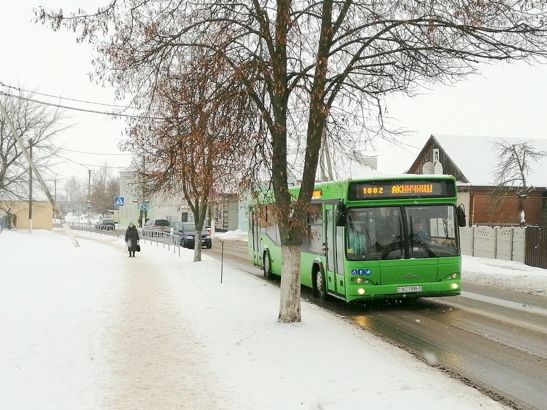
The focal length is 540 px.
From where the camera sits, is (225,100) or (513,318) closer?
(225,100)

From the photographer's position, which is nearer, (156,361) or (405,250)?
(156,361)

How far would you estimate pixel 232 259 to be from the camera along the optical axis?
1011 inches

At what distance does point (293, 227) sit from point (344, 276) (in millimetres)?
2747

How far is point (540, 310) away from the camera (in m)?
11.7

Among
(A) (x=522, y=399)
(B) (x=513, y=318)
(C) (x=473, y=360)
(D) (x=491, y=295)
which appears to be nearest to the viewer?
(A) (x=522, y=399)

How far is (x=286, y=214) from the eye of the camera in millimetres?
8865

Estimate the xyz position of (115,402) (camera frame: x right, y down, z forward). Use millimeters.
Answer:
(-1719, 2152, 5866)

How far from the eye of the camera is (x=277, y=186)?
9062mm

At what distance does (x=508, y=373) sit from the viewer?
22.4 ft

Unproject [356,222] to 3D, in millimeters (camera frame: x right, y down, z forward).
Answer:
(1725, 374, 11249)

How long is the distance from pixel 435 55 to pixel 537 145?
40.3 meters

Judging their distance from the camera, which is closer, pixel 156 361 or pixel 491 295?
pixel 156 361

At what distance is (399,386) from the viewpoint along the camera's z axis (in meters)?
5.98

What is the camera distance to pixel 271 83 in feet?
28.4

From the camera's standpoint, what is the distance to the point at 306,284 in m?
14.4

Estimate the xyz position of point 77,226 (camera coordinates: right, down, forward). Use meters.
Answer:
(-27.12, 2.95, 75.08)

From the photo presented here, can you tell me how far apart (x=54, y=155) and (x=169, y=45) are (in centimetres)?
4374

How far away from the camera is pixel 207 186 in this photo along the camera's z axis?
26.8ft

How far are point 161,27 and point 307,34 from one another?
2655 millimetres

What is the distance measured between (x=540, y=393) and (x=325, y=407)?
8.34 ft

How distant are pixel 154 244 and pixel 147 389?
3383 cm

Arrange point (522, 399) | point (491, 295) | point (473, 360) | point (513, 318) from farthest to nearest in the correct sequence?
point (491, 295), point (513, 318), point (473, 360), point (522, 399)
